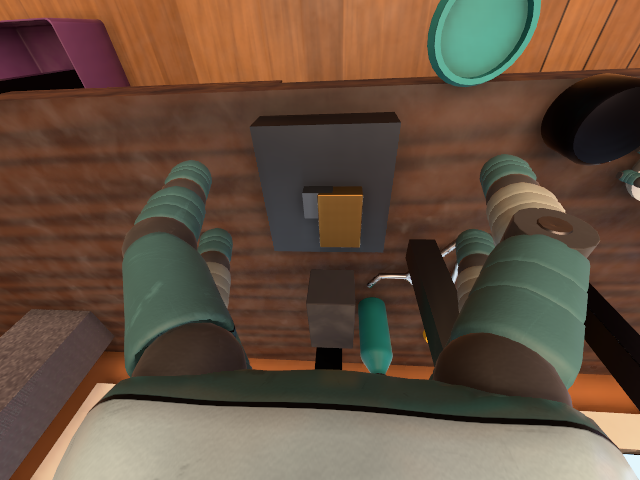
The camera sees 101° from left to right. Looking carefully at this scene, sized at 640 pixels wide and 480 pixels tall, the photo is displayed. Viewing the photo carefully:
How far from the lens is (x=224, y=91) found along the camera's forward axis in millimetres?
349

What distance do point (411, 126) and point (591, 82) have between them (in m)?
0.190

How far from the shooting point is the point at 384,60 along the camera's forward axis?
95.1 cm

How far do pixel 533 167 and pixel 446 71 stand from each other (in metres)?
0.199

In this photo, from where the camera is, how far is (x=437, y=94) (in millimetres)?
329

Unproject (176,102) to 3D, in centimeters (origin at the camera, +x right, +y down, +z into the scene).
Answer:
(-19.3, -18.5, 35.7)

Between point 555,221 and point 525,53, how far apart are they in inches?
48.85

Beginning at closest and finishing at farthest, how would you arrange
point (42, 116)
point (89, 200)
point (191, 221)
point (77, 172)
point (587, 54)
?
1. point (191, 221)
2. point (42, 116)
3. point (77, 172)
4. point (89, 200)
5. point (587, 54)

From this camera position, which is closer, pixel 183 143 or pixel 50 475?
pixel 183 143

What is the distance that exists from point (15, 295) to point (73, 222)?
1.270 ft

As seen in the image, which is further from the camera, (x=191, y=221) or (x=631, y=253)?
(x=631, y=253)

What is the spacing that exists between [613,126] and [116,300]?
3.075 feet

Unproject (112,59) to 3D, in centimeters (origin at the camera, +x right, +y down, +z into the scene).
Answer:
(-76.4, -66.5, 97.4)

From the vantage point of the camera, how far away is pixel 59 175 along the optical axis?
17.35 inches

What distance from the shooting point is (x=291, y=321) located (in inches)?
25.86

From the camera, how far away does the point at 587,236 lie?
6.2cm

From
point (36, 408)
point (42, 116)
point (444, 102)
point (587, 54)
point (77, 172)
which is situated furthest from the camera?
point (587, 54)

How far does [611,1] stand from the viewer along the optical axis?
818 millimetres

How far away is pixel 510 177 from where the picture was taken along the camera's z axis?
9.0 centimetres

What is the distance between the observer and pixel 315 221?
15.81 inches

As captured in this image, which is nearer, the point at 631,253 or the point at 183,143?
the point at 183,143

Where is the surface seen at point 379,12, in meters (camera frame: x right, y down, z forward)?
(0.196, -0.749, 0.871)

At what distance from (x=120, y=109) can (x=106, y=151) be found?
80 millimetres
